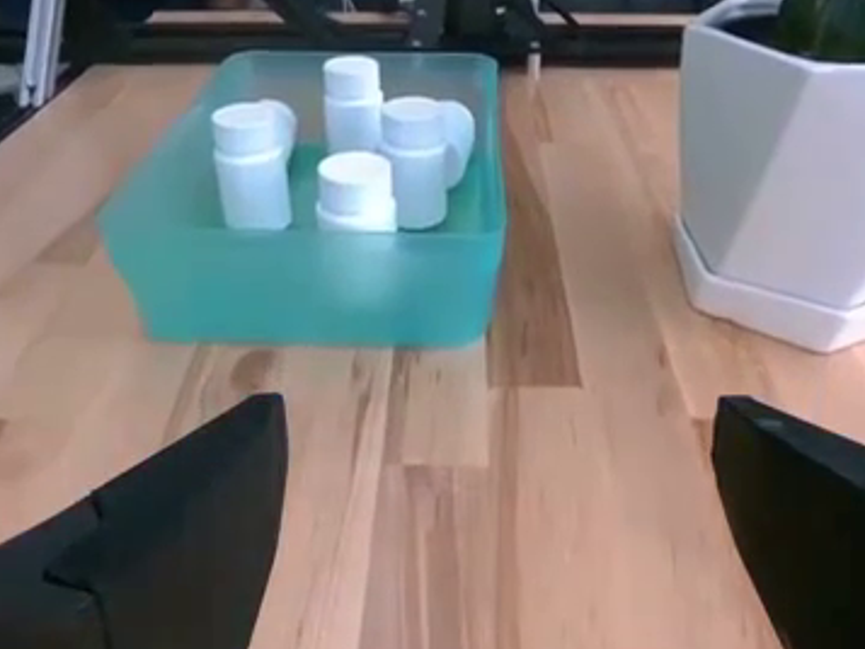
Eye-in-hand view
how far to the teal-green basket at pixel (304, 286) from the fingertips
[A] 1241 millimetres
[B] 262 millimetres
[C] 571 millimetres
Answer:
B
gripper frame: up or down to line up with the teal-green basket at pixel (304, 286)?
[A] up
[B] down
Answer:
B
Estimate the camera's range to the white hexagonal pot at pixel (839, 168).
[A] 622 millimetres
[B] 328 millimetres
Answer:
B
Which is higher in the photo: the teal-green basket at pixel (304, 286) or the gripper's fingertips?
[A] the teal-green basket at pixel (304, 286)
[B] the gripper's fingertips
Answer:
A
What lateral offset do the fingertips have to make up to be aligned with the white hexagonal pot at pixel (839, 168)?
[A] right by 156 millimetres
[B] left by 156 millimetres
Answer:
A
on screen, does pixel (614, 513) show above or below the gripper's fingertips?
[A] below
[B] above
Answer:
A
